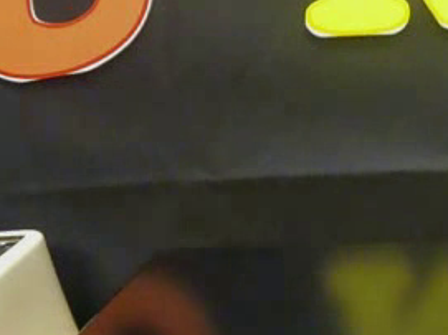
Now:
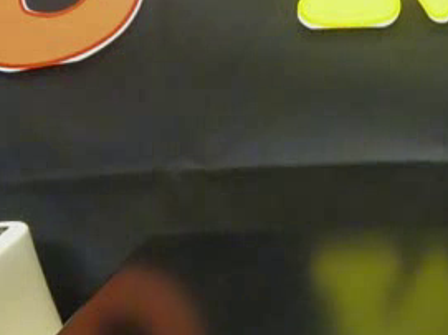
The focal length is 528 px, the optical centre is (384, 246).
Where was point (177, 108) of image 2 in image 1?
[189, 117]
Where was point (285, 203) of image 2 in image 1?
[297, 212]
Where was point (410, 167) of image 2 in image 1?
[422, 175]
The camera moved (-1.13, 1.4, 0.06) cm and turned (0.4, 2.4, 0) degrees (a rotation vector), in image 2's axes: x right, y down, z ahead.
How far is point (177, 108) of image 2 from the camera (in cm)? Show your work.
In image 1: (189, 117)
Lens distortion: too large to triangulate
Estimated depth ≈ 50.8 cm
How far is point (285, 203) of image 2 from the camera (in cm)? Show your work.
In image 1: (297, 212)
Lens distortion: too large to triangulate
Estimated depth ≈ 55.0 cm
